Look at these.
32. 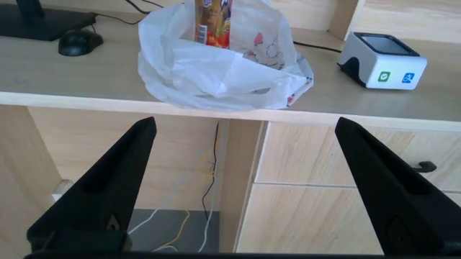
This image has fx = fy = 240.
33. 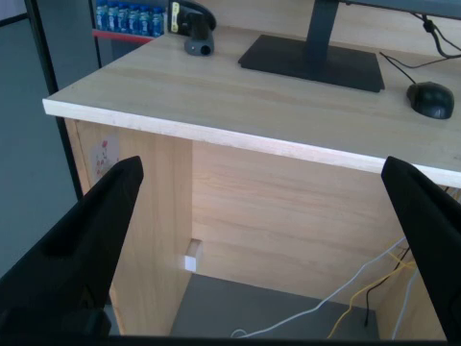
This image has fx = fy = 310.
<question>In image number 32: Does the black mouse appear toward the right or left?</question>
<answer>left</answer>
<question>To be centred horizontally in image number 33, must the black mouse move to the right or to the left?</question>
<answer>left</answer>
